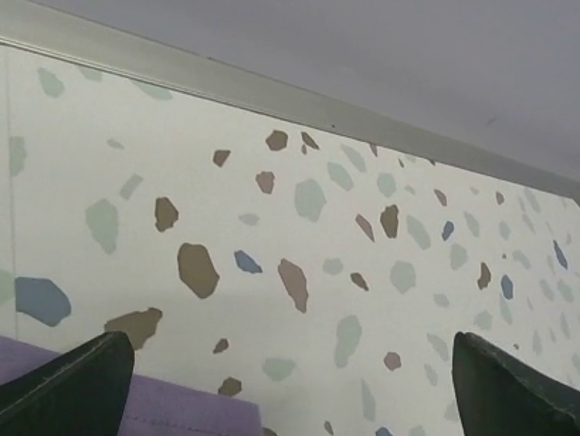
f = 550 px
Query: i need the depth for the point at 360,193
(A) 81cm (B) 37cm (C) 55cm (D) 25cm
Result: D
Query: Is the distance from the camera to the point at 135,118 greater than the distance to the point at 494,182?
(A) No (B) Yes
Result: A
Query: camera to the point at 448,429 distance pls
(A) 15cm (B) 23cm (C) 33cm
Result: B
Query: Which is at less depth: the point at 158,115 or the point at 7,398?
(A) the point at 7,398 (B) the point at 158,115
Result: A
